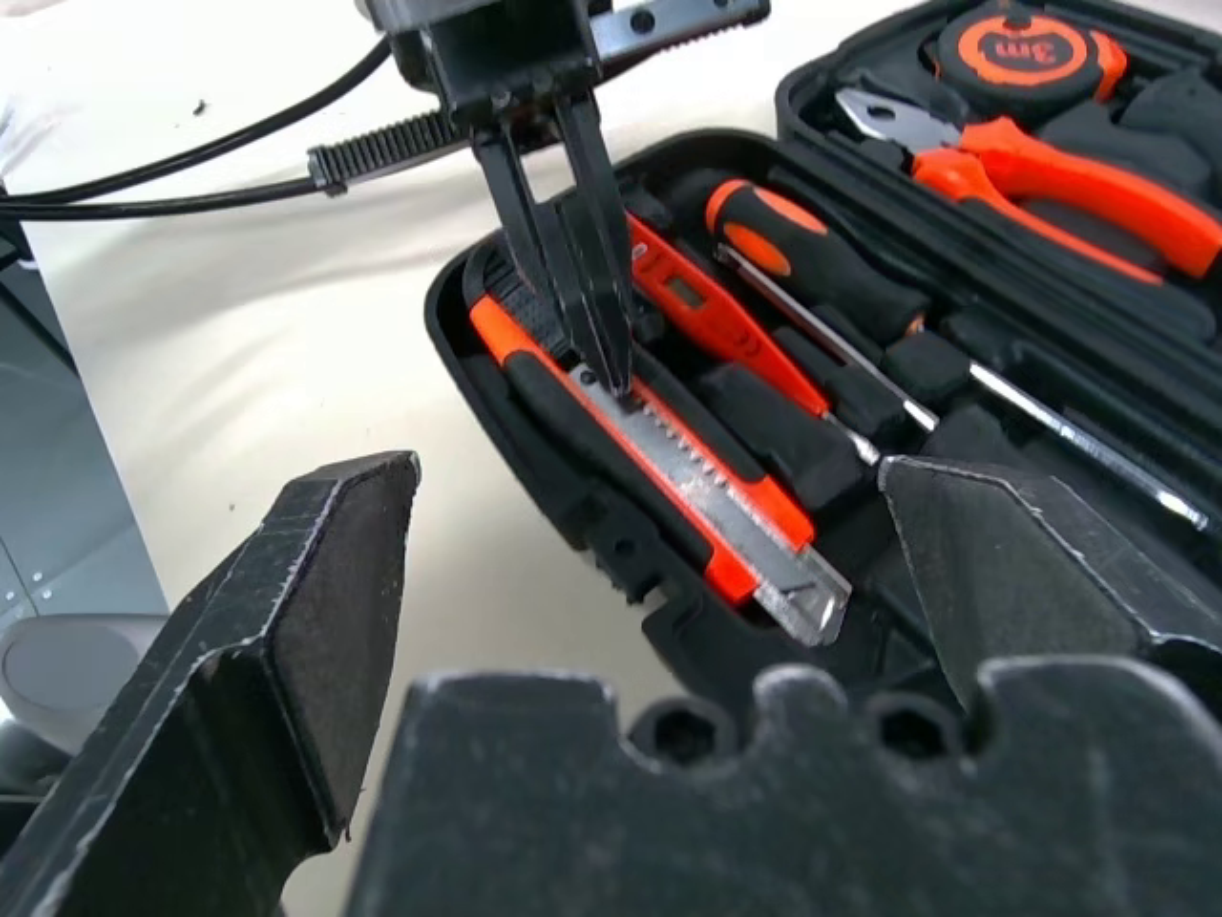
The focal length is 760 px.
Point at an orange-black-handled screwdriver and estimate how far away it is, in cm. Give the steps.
Pixel: (783, 237)
Edge pixels: (781, 283), (824, 222)
Size in pixels = √((824 − 781)² + (283 − 222)²) = 75 px
Physical size ≈ 2.3 cm
Depth = focal length × physical size / size in pixels = 760 × 2.3 / 75 = 23.3 cm
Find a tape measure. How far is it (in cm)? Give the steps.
Pixel: (1024, 65)
Edge pixels: (941, 39), (1108, 97)
Size in pixels = √((1108 − 941)² + (97 − 39)²) = 177 px
Physical size ≈ 6.2 cm
Depth = focal length × physical size / size in pixels = 760 × 6.2 / 177 = 26.6 cm
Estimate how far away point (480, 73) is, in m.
0.161
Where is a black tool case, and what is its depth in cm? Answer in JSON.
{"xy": [1089, 342], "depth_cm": 19.7}
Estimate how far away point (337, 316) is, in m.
0.275
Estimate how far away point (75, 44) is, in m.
0.436
